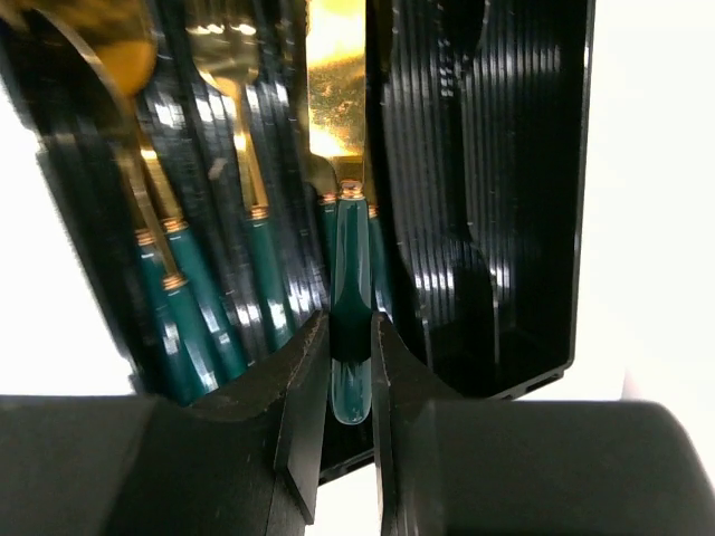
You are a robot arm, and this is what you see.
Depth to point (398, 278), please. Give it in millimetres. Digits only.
230
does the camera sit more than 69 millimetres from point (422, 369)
Yes
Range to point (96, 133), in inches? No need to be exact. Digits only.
6
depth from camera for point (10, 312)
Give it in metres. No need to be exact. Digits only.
0.18
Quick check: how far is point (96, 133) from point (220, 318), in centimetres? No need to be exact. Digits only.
9
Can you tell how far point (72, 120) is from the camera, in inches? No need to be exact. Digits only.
6
